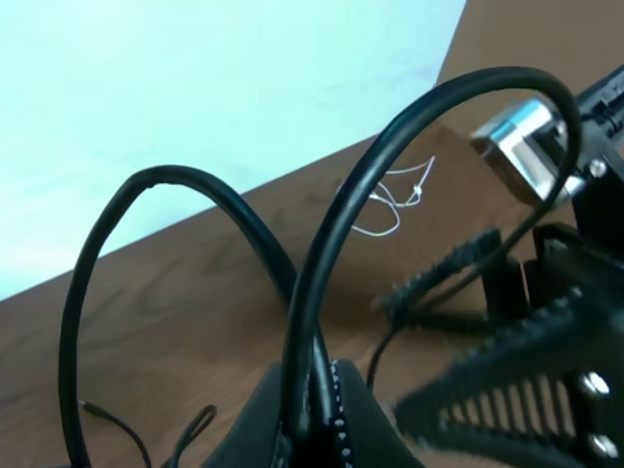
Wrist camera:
Query: What is the depth value of the white wall at x=89, y=105, in metres? Answer in JSON.
Result: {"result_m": 0.445}
Query: Could you work out the distance between pixel x=47, y=60 and the white wall at x=89, y=105, in metres? Answer in JSON.
Result: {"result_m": 0.061}
Query: How much distance separates the camera from pixel x=190, y=69, in metres? Answer in JSON.
Result: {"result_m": 0.505}
Query: Which is the more distant of pixel x=332, y=115 and pixel x=29, y=238? Answer in JSON.
Result: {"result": "pixel x=332, y=115"}
Query: What is the Euclidean distance between pixel x=212, y=24 and pixel x=190, y=69, in metres? Answer in JSON.
Result: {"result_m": 0.058}
